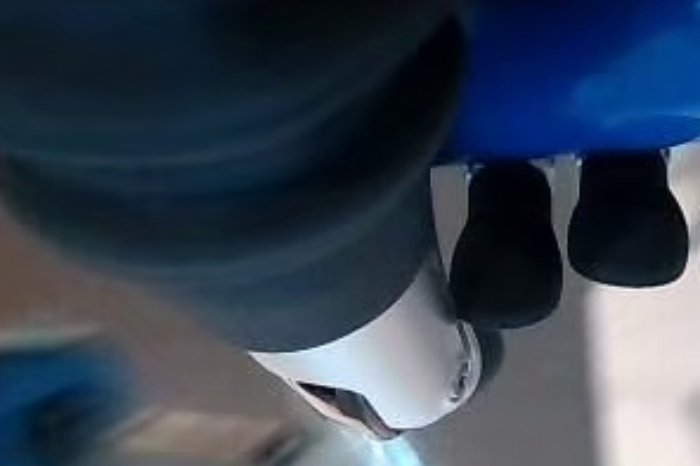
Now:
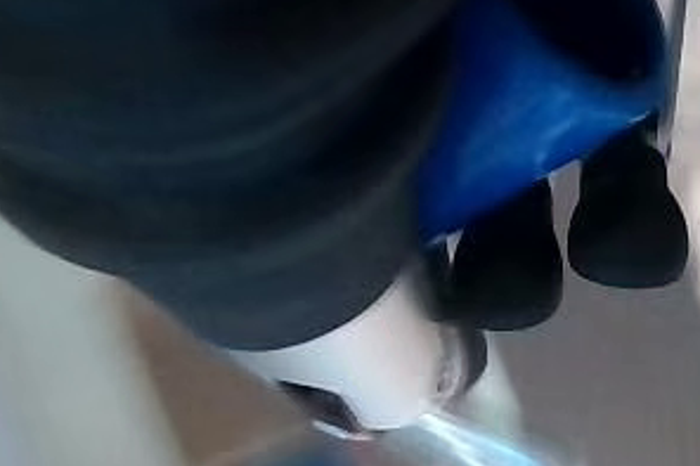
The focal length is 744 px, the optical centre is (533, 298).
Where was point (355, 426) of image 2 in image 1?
on the gripper
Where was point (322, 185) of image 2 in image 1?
on the gripper
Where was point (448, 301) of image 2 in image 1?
on the gripper
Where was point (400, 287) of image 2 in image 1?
on the gripper
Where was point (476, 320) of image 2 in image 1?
on the gripper
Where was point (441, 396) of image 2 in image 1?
on the gripper
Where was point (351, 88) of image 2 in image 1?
on the gripper
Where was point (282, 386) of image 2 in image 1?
on the gripper
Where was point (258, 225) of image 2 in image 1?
on the gripper
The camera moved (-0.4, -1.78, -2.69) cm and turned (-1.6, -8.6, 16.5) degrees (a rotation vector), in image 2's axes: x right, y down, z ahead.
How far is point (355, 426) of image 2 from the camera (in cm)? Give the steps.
In image 1: it moves with the camera, so can't triangulate
Depth ~ 11.6 cm
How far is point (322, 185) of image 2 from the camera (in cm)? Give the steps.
In image 1: it moves with the camera, so can't triangulate
Depth ~ 6.8 cm
